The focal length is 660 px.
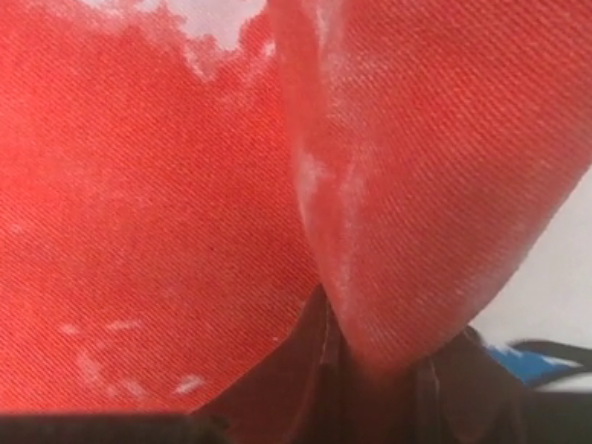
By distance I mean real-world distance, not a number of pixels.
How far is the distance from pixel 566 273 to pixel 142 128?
18.0 cm

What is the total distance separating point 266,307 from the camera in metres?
0.175

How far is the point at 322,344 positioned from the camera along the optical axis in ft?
0.343

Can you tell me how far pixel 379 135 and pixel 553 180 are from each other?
0.030 m

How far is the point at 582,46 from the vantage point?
0.325ft

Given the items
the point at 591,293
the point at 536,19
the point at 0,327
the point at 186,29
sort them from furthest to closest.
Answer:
the point at 591,293 → the point at 0,327 → the point at 186,29 → the point at 536,19

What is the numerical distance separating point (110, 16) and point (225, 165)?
0.045 meters

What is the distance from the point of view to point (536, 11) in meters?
0.099

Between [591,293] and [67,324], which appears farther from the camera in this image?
[591,293]

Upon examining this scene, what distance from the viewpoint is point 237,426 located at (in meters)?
0.074

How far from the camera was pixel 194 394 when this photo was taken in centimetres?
18.2

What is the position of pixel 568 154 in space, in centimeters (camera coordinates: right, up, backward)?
(4.5, 1.1, -10.4)

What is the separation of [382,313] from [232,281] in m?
0.072

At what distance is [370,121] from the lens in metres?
0.110

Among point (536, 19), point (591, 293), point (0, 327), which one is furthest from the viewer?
point (591, 293)

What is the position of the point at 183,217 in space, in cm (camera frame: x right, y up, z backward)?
(-2.8, 0.1, -17.3)

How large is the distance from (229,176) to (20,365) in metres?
0.076

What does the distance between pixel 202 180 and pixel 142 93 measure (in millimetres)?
26

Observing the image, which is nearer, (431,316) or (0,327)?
(431,316)

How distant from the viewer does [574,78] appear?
0.100m

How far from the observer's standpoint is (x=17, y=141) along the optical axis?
0.575 feet

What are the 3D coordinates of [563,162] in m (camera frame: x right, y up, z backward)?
(0.044, 0.010, -0.104)

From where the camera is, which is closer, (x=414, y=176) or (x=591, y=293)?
(x=414, y=176)
